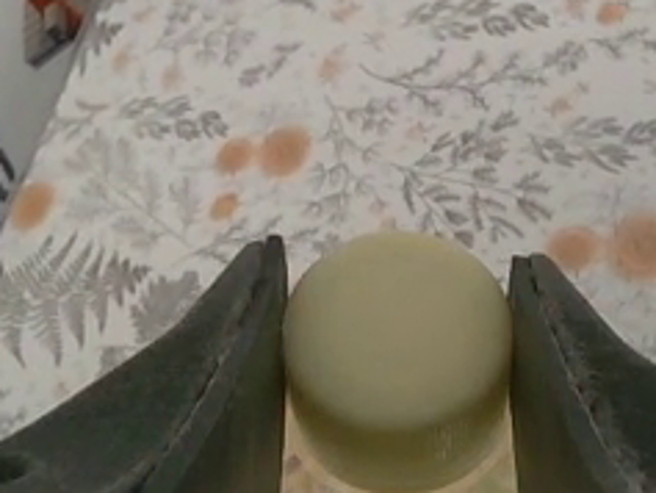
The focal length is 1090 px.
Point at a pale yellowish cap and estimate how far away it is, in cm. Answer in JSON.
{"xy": [397, 325], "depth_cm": 13.3}
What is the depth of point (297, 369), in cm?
13.1
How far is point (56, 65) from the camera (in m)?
0.954
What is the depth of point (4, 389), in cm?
74.2
